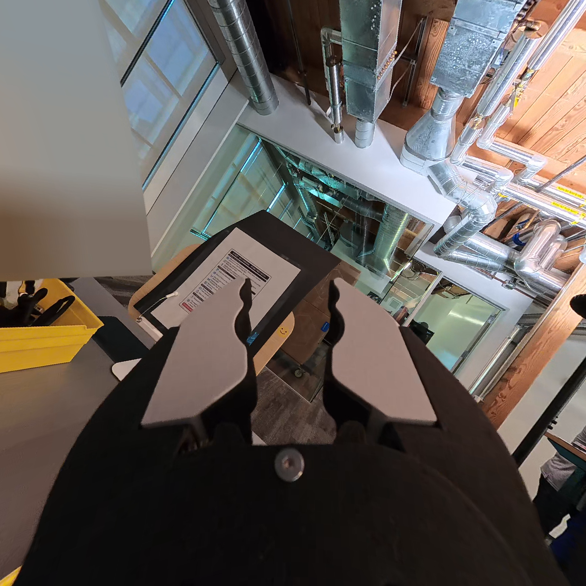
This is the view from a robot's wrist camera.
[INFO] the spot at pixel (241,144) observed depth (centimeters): 353.9
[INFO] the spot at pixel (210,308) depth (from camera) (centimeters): 10.2
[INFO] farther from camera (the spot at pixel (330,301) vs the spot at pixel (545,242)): spot at pixel (545,242)
